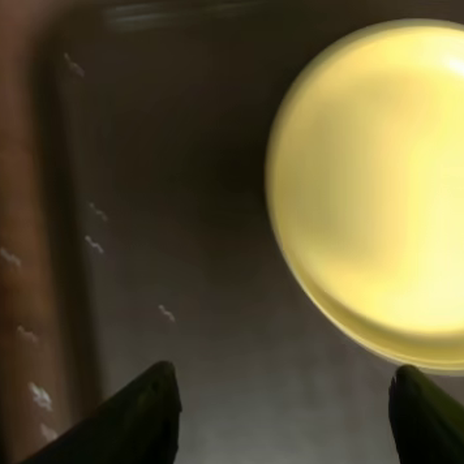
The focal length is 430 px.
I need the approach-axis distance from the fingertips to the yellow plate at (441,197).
15.5 centimetres.
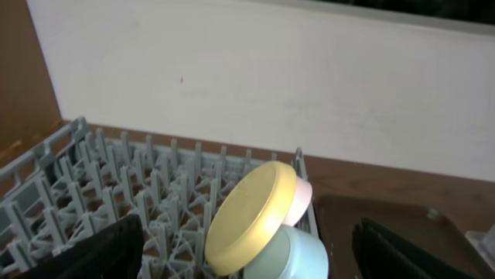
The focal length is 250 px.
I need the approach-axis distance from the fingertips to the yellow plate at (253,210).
17.5 centimetres.
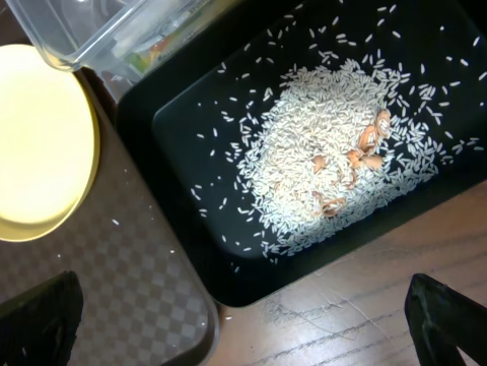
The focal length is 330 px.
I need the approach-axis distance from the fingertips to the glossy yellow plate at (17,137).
24.3 centimetres.
